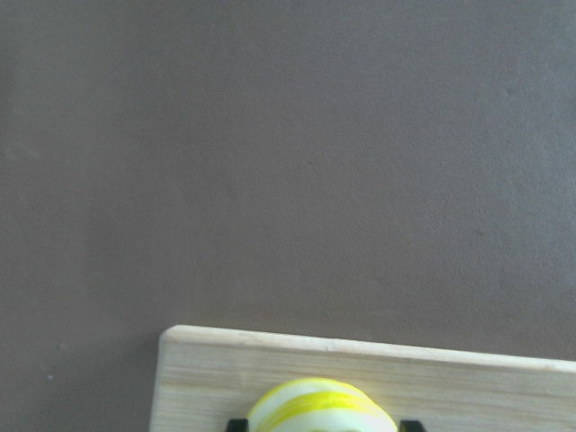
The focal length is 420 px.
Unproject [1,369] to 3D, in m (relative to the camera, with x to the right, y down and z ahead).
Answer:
(-0.126, 0.068, 0.182)

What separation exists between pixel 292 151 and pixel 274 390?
9.9cm

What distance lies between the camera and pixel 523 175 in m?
0.179

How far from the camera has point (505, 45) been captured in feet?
0.609

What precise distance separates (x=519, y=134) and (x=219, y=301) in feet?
0.490

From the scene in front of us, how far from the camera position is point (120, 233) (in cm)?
18.6

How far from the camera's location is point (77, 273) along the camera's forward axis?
18.5 cm

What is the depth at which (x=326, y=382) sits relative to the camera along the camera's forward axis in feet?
0.509

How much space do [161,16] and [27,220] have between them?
113 millimetres

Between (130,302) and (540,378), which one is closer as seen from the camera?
(540,378)

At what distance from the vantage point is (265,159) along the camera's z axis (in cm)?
18.6

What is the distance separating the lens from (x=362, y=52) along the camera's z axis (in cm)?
18.9

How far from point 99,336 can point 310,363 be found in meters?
0.094

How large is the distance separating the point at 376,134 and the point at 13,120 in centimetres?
16.9

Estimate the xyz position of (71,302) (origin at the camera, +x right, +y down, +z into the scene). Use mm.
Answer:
(-96, 39, 183)

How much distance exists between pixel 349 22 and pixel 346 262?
0.360ft

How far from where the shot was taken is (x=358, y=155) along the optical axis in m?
0.184

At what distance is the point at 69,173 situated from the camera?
0.190 m

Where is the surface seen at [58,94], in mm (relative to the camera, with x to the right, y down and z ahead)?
(-108, -56, 195)

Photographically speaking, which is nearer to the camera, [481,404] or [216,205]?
[481,404]
